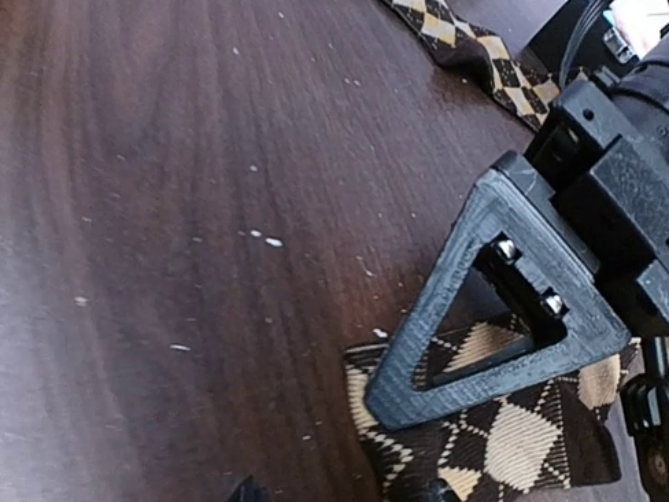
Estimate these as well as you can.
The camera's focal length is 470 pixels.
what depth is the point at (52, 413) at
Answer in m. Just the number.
0.107
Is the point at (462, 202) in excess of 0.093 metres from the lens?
Yes.
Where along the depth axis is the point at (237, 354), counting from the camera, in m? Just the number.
0.140
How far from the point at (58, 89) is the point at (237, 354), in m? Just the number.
0.124
